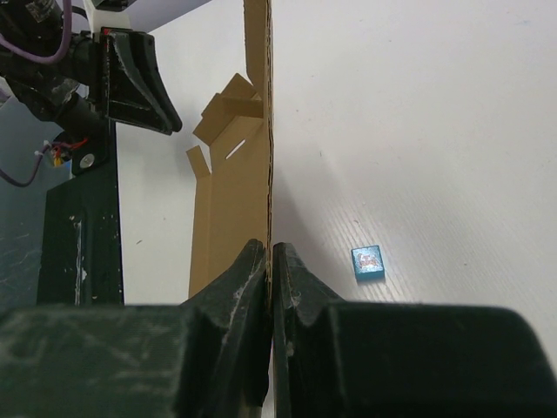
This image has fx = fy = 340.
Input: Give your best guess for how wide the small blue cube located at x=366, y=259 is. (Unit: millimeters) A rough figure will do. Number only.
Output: 29
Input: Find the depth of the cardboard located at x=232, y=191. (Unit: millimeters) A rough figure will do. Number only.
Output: 367
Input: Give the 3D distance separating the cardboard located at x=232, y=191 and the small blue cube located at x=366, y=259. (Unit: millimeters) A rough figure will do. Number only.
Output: 156
